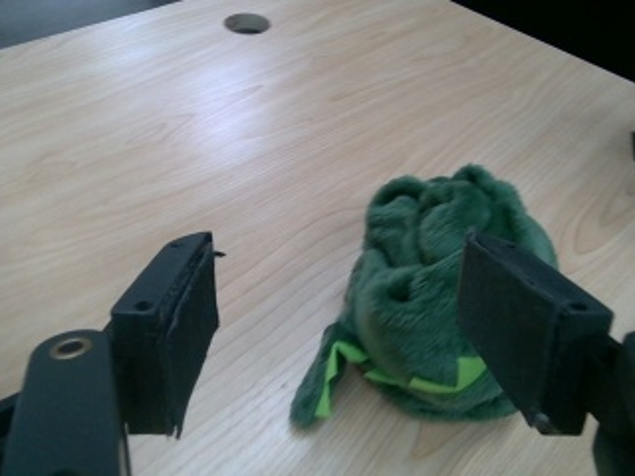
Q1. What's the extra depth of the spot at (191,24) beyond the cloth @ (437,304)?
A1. 0.26 m

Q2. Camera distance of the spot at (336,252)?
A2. 0.27 m

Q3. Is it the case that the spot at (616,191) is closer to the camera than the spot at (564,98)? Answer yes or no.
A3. yes

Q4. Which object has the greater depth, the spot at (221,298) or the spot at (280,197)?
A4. the spot at (280,197)

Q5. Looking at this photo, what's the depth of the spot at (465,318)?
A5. 0.10 m

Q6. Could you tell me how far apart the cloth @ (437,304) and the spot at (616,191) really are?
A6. 0.25 m

